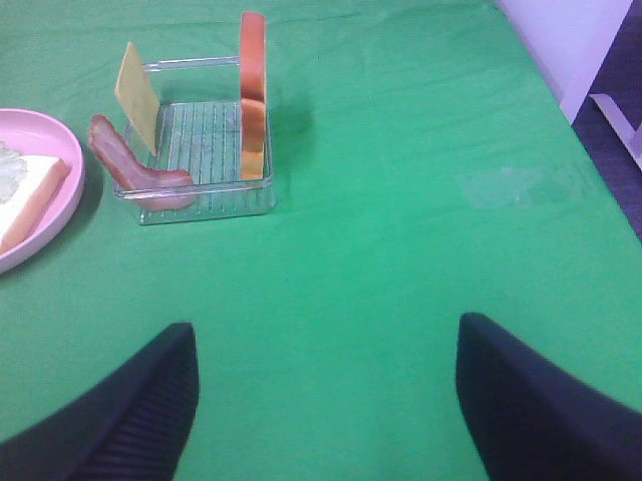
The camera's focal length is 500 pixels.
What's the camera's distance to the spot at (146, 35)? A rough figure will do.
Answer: about 64 cm
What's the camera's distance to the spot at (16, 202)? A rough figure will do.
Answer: about 44 cm
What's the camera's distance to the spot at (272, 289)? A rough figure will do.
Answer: about 41 cm
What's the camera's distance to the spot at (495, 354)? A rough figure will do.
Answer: about 10 cm
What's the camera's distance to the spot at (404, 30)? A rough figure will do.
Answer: about 65 cm
